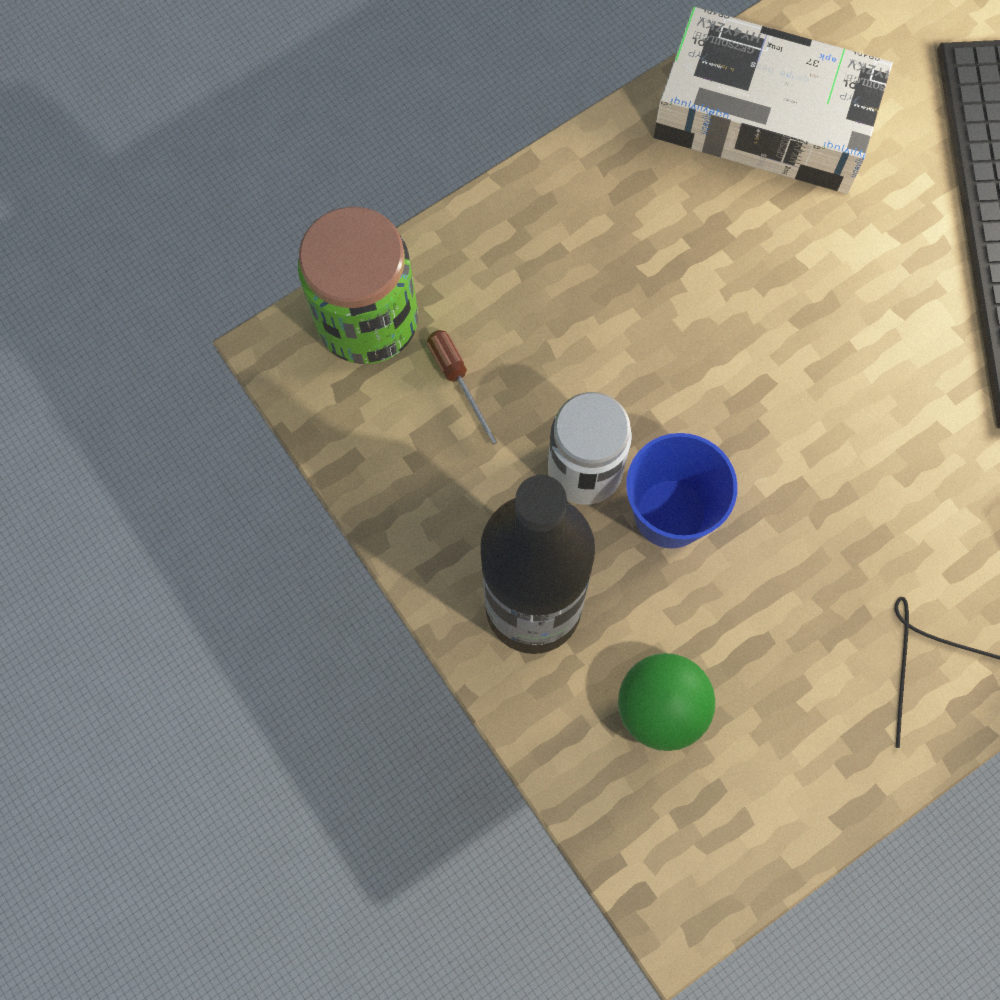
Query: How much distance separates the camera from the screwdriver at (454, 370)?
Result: 112.2 cm
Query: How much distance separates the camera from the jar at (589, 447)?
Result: 100.9 cm
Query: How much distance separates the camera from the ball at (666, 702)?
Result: 99.2 cm
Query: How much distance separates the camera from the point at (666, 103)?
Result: 114.6 cm
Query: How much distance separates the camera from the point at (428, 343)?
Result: 113.5 cm
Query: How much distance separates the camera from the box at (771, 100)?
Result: 114.3 cm
